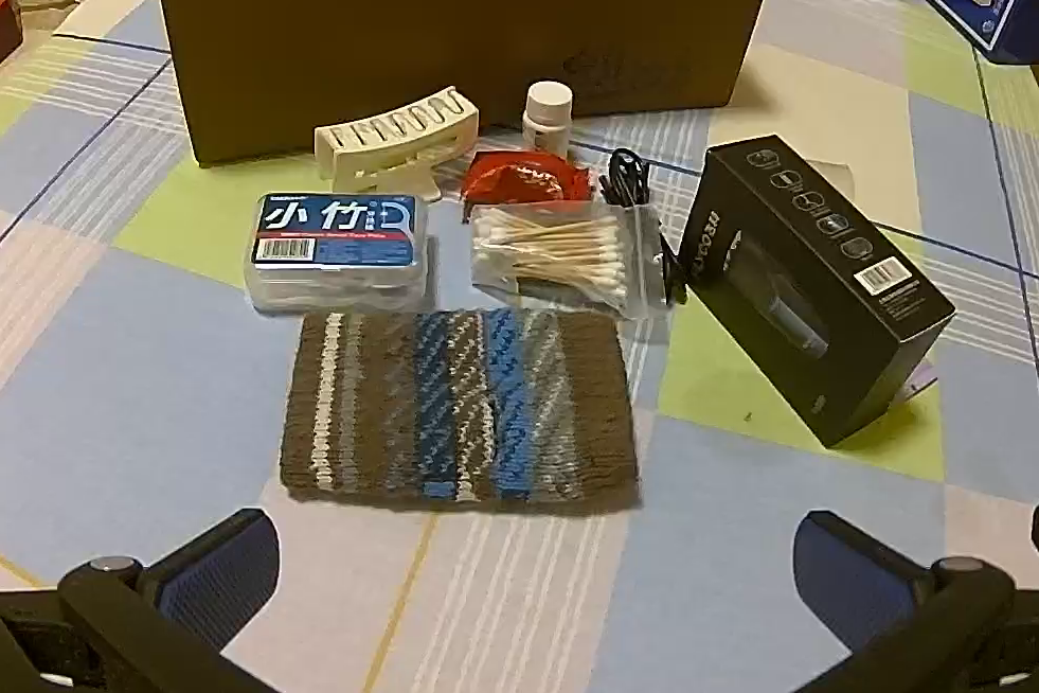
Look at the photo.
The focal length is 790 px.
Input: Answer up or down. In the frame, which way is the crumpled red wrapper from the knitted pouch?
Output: up
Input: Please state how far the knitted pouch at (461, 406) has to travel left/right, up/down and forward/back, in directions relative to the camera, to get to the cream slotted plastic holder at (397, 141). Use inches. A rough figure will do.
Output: 2 in left, 5 in up, 3 in forward
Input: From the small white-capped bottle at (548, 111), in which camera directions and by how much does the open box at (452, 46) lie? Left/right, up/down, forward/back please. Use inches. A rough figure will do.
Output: 2 in left, 1 in up, 0 in back
